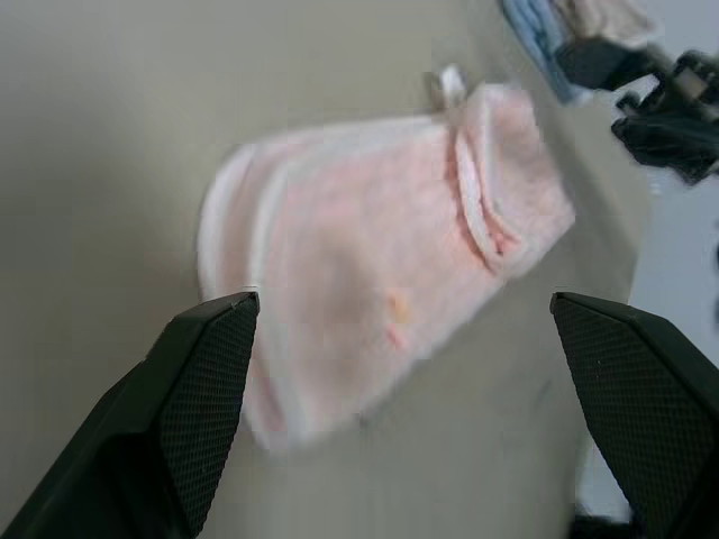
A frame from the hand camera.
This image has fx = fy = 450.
[INFO] the surface at (619, 73) distance to camera: 288 mm
[INFO] front-most of the surface at (464, 24), the surface at (630, 66): the surface at (630, 66)
[INFO] spatial distance the surface at (219, 348) to the surface at (464, 24): 410 mm
[INFO] viewer distance to the surface at (431, 483): 194 mm
